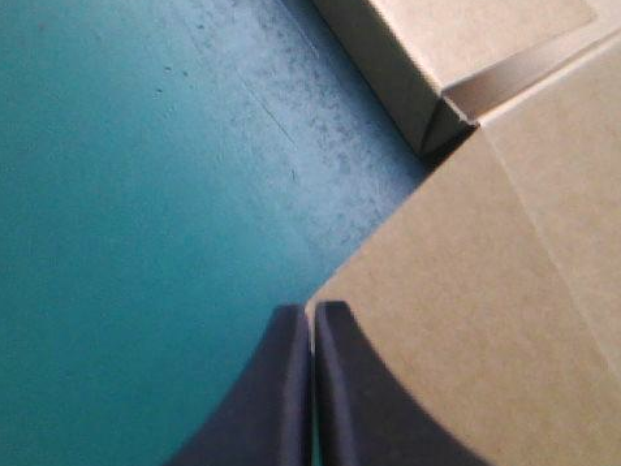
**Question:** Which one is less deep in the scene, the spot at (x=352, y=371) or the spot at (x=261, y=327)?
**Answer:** The spot at (x=352, y=371)

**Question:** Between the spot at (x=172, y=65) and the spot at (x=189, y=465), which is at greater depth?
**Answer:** The spot at (x=172, y=65)

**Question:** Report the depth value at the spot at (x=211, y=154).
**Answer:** 341 millimeters

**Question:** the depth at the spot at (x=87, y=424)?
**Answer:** 331 millimeters

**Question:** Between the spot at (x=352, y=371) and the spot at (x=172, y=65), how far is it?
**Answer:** 292 millimeters

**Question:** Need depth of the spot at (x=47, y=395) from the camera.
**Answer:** 335 millimeters

